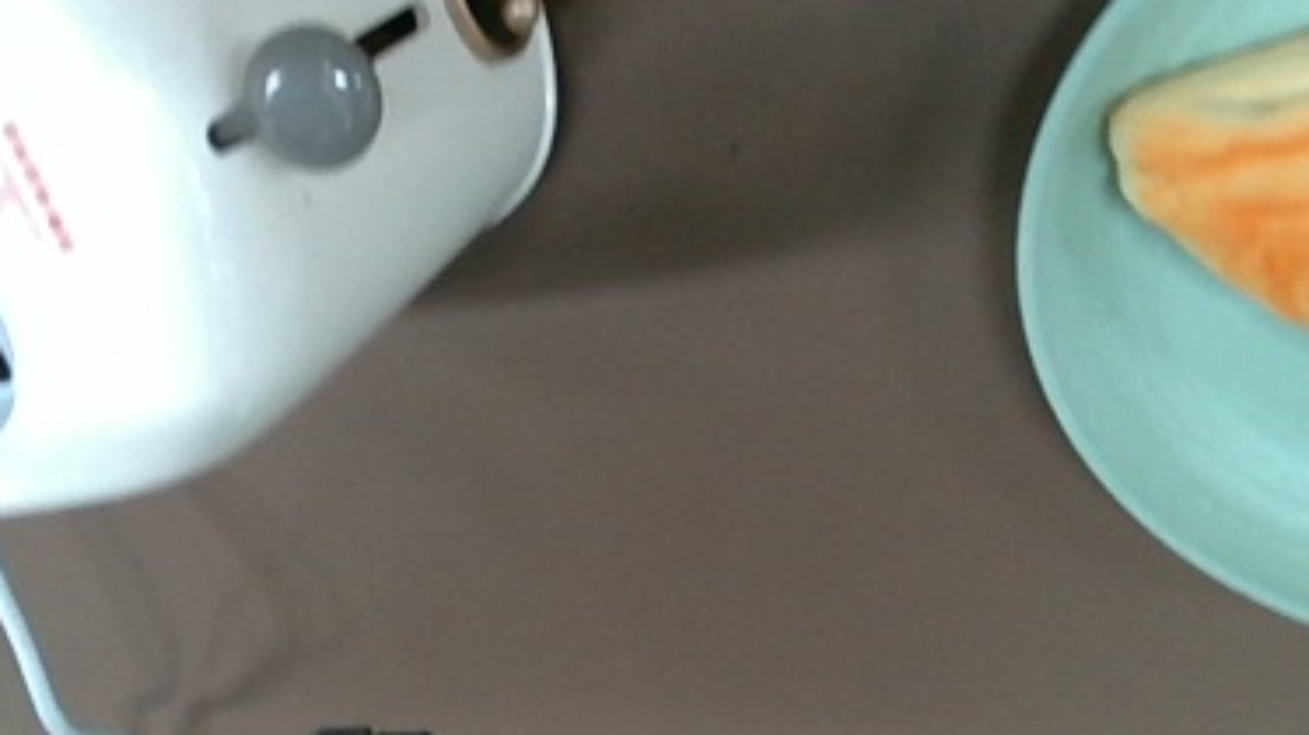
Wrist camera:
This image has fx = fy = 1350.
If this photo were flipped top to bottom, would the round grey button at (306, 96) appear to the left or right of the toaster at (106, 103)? right
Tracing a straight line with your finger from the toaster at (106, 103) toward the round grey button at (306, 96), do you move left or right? right
